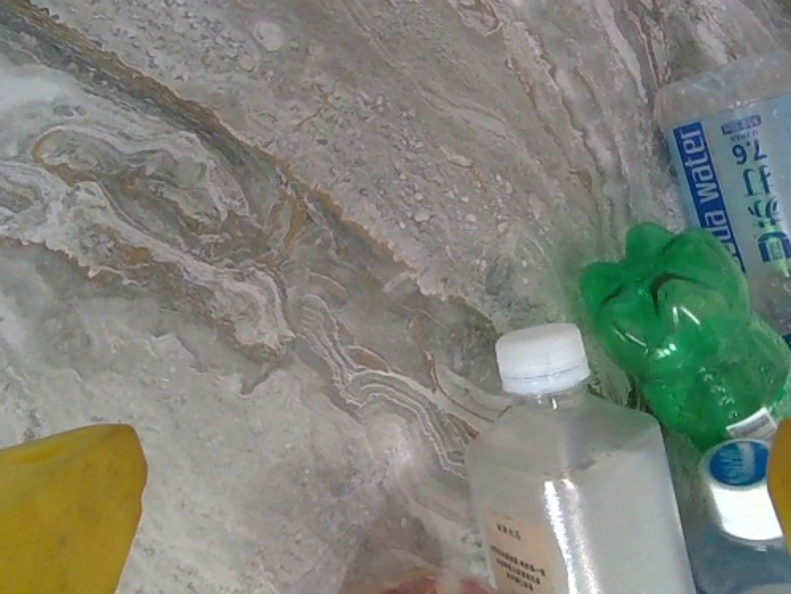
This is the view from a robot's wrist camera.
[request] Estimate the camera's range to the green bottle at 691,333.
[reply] 22.7 centimeters
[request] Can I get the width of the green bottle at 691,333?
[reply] 5.6 centimeters
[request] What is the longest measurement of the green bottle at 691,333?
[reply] 8.3 centimeters
